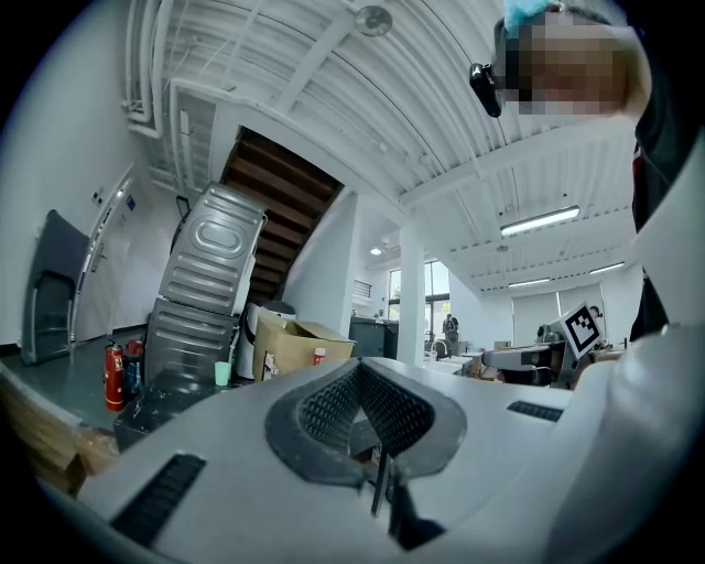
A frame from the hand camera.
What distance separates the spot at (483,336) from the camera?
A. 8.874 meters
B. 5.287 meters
B
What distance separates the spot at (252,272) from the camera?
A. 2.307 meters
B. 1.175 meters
A
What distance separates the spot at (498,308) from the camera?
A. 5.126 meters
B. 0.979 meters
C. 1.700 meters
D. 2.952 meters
A
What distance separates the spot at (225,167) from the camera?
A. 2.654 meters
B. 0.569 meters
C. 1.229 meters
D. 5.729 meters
C
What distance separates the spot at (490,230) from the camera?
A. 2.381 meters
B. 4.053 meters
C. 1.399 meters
A
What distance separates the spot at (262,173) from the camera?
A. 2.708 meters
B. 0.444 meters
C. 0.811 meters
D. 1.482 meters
D
